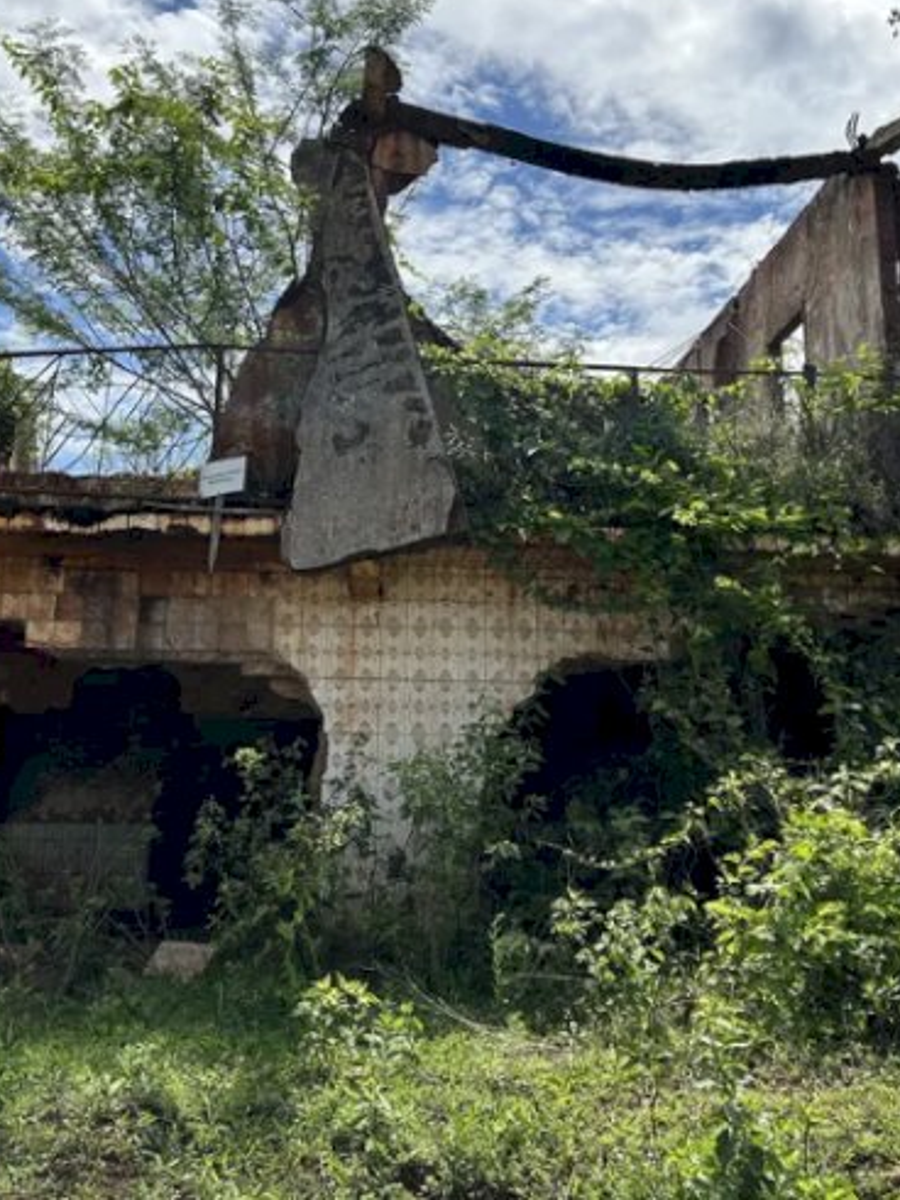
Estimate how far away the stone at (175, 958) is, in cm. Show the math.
Opposite edges: (151, 954), (209, 964)
Real size ≈ 32.4 cm
Size in the image = √((209 − 151)² + (964 − 954)²) = 59 px
Focal length ≈ 1300 px
Depth = focal length × real size ÷ size in the image = 1300 × 32.4 ÷ 59 = 713.9 cm
